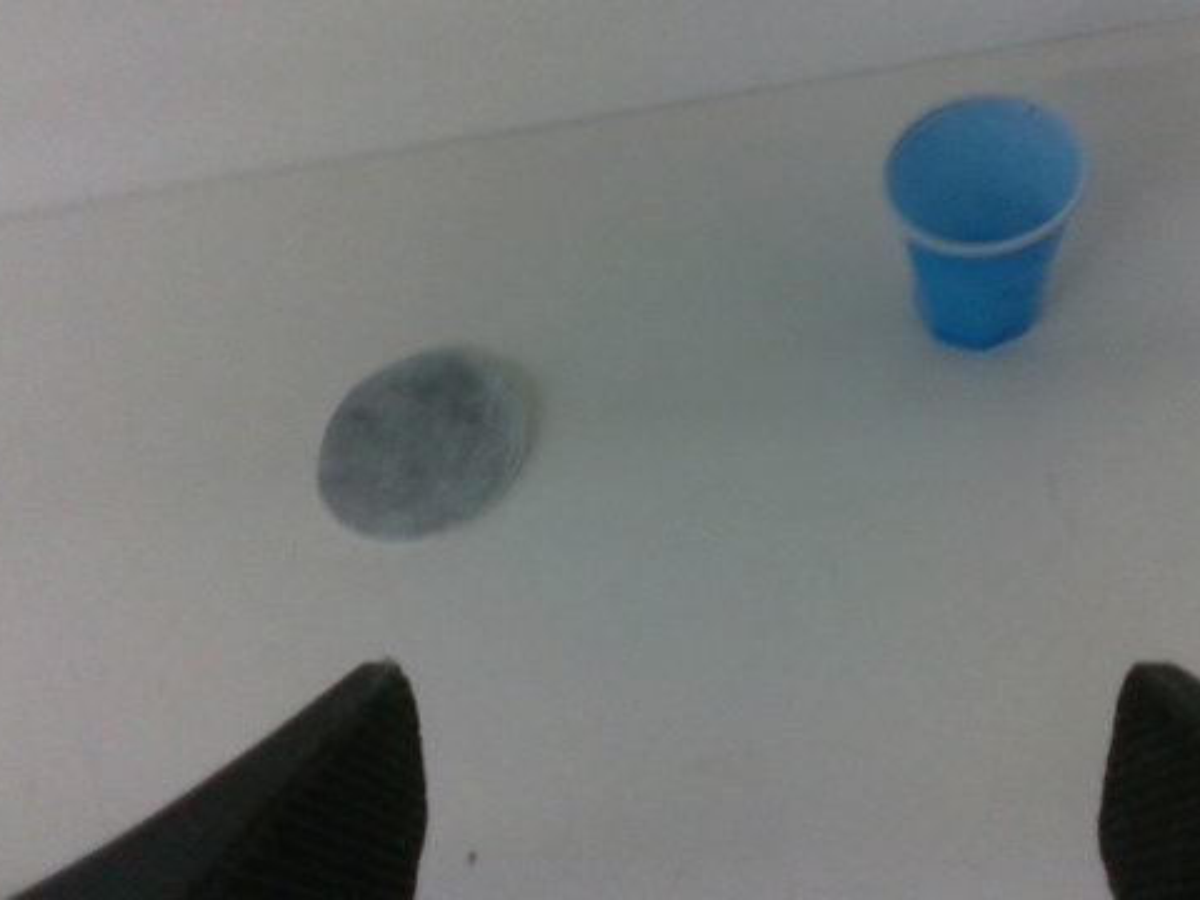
| the cup located at 988,158 grasp width (cm) | 6.0 |
| the cup located at 988,158 z distance from camera (cm) | 41.8 |
